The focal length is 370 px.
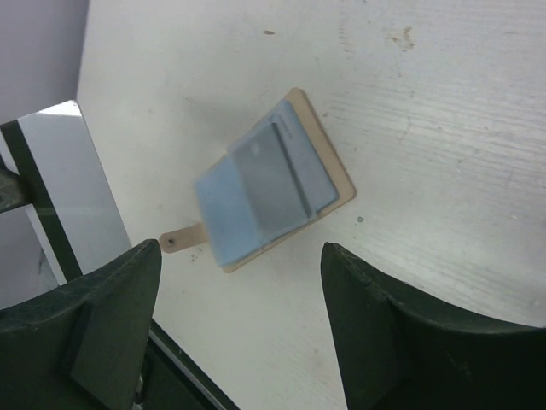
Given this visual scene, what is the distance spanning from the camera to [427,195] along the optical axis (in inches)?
9.76

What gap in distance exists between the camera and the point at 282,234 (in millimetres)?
311

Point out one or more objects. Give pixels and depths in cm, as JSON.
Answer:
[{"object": "holder", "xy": [336, 171], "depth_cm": 28.6}]

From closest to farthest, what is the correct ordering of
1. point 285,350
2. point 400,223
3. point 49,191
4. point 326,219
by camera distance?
1. point 49,191
2. point 400,223
3. point 326,219
4. point 285,350

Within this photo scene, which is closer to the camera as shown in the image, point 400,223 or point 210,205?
point 400,223

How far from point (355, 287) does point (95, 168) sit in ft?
0.432

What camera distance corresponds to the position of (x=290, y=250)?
1.040ft

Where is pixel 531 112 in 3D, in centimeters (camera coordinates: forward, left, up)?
(21.3, -14.3, 5.1)

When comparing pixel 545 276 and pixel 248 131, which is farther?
pixel 248 131

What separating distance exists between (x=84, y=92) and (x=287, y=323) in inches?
18.76

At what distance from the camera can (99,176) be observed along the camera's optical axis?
0.561 feet

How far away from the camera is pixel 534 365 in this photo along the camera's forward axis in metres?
0.047

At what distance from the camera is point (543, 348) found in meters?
0.045

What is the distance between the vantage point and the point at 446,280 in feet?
0.793

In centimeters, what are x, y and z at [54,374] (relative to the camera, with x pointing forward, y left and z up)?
(6.3, 3.9, -3.0)

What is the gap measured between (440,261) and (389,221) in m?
0.041

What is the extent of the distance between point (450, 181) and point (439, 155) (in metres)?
0.018

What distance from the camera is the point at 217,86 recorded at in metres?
0.368
